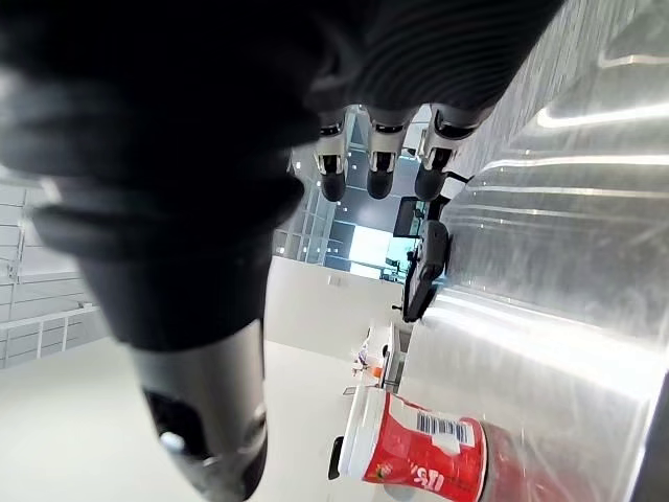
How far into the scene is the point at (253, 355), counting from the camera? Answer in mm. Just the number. 67
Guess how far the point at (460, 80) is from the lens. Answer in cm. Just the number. 7.8
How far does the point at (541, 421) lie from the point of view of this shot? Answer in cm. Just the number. 15.9
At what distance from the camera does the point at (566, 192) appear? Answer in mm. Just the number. 182
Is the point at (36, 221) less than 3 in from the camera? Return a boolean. True
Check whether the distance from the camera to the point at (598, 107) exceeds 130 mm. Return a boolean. True
